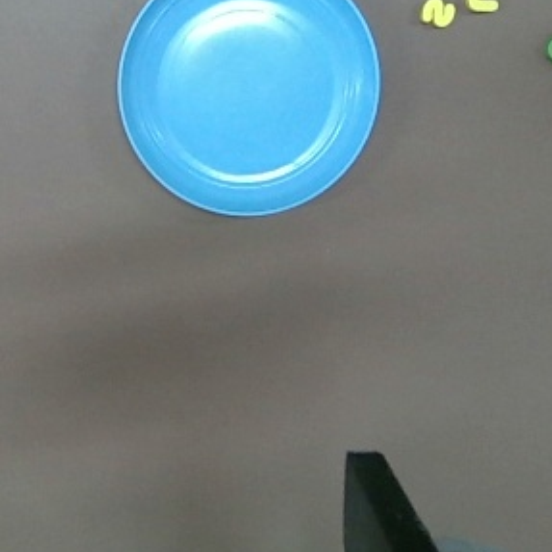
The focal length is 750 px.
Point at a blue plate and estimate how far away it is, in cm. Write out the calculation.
Pixel: (249, 70)
Endpoints: (118, 83), (379, 83)
Size in the image = 379 − 118 = 261 px
Actual size ≈ 19.8 cm
Distance = focal length × actual size ÷ size in the image = 750 × 19.8 ÷ 261 = 56.9 cm
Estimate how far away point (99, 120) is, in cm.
59.0
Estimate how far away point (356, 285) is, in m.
0.617
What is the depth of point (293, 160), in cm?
59.0
